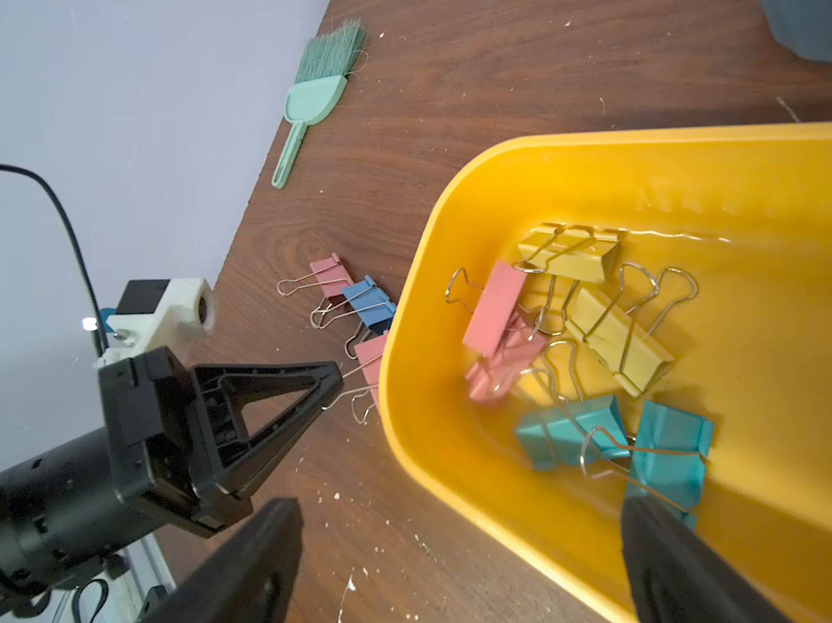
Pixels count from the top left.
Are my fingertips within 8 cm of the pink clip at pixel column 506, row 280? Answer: no
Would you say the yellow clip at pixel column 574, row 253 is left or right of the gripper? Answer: right
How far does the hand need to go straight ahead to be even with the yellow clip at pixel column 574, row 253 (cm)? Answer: 14.7 cm
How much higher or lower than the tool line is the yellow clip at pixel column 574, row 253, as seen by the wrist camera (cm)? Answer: up 0.8 cm
